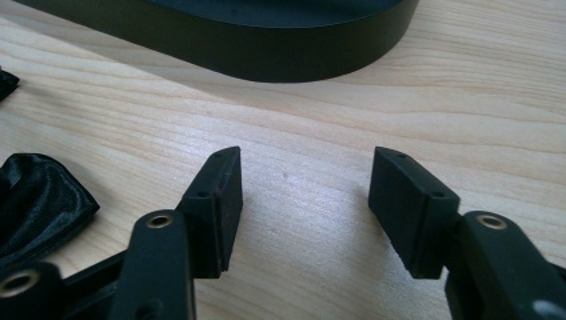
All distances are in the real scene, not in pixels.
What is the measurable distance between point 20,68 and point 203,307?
0.498ft

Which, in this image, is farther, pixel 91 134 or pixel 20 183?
pixel 91 134

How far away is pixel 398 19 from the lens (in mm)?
131

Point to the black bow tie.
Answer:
[36,200]

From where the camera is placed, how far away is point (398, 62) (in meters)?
0.147

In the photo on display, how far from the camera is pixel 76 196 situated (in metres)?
0.103

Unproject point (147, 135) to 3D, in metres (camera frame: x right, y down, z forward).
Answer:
(-0.058, -0.011, 0.125)

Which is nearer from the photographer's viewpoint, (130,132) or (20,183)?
(20,183)

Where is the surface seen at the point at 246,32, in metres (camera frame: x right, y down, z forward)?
(-0.015, -0.051, 0.116)

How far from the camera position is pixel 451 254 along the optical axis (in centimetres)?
6.6

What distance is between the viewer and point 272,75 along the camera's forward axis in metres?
0.135

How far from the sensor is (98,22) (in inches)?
5.99

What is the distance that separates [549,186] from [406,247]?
0.276ft

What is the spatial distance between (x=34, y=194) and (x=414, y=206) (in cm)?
12.4

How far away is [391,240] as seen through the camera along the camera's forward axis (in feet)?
0.270

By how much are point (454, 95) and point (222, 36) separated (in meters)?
0.110

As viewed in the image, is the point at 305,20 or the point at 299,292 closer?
the point at 299,292

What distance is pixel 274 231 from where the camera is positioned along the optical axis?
104 mm
